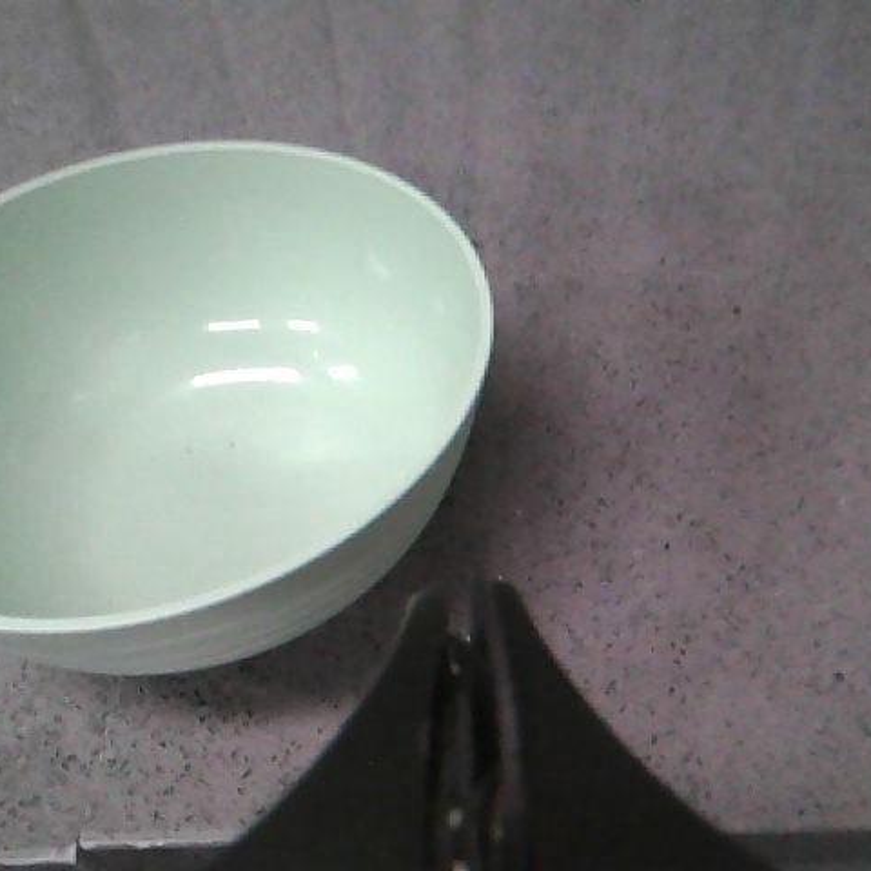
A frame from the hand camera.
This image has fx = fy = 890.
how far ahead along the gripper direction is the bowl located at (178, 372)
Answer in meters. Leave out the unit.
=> 0.242
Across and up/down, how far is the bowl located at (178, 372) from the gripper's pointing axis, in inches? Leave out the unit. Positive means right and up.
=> -4.4, -1.5
